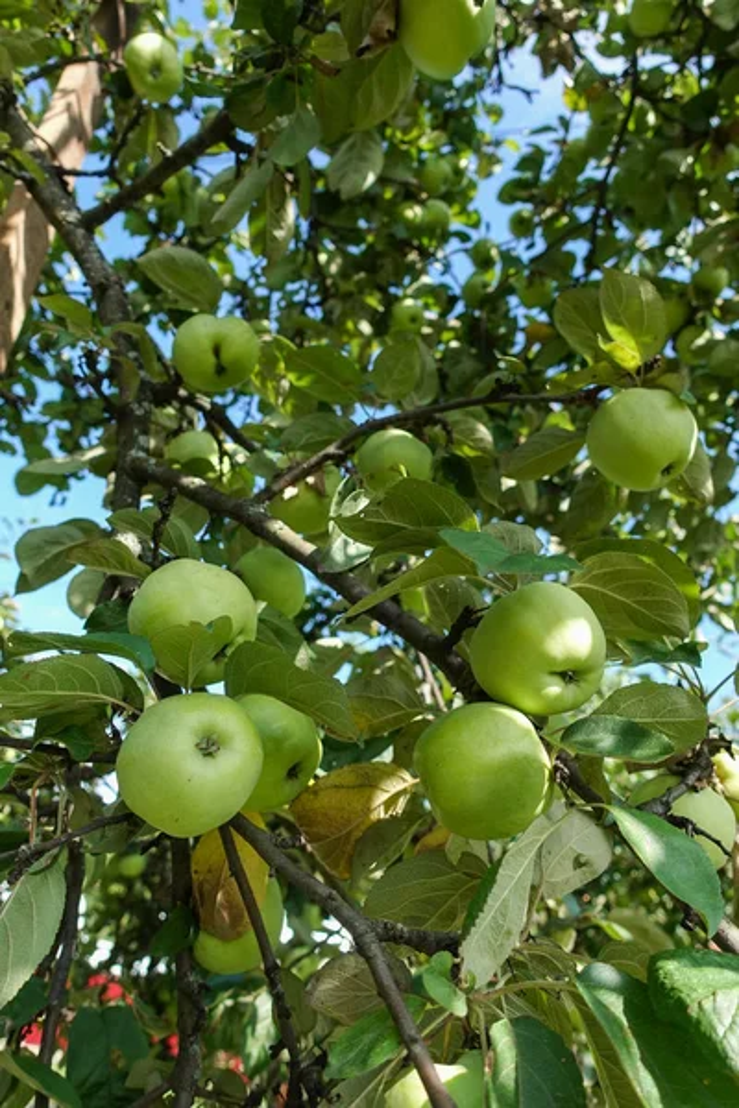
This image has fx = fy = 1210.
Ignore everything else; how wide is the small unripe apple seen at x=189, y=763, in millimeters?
The breadth of the small unripe apple seen at x=189, y=763 is about 63mm.
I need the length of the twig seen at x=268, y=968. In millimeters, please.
In the real world, the longest dimension of the twig seen at x=268, y=968 is about 133mm.
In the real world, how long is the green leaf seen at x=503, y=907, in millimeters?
Taking its longest dimension, the green leaf seen at x=503, y=907 measures about 72mm.
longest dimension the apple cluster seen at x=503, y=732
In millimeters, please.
Judging from the image, the apple cluster seen at x=503, y=732 is about 121mm long.
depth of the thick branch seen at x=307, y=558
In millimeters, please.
Relative to the camera, the thick branch seen at x=307, y=558 sits at a depth of 685mm.
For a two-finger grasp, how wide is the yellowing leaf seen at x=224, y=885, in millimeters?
The breadth of the yellowing leaf seen at x=224, y=885 is about 41mm.
